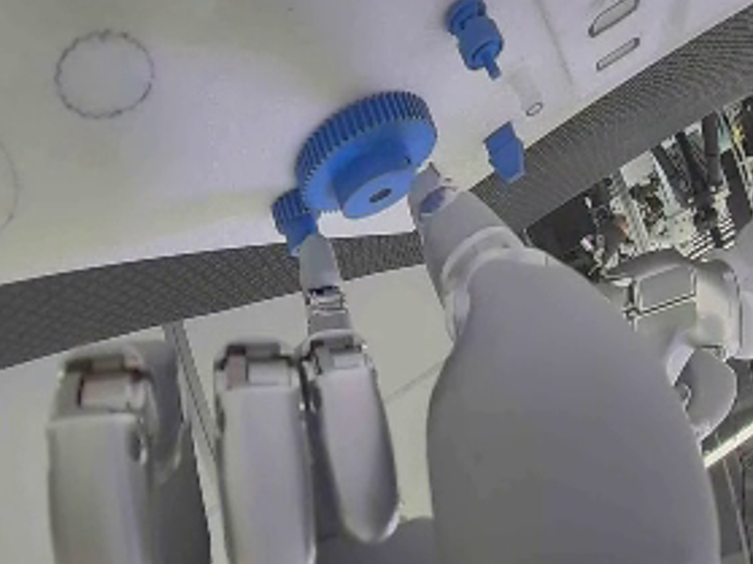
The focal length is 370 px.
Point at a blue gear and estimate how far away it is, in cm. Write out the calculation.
Location: (368, 155)
Edge pixels: (302, 199), (430, 114)
Size in the image = sqrt((430 - 302)^2 + (199 - 114)^2) = 154 px
Actual size: about 6.0 cm
Distance = focal length * actual size / size in the image = 370 * 6.0 / 154 = 14.4 cm
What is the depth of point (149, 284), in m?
0.174
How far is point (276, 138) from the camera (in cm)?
12.0
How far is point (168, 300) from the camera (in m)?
0.210
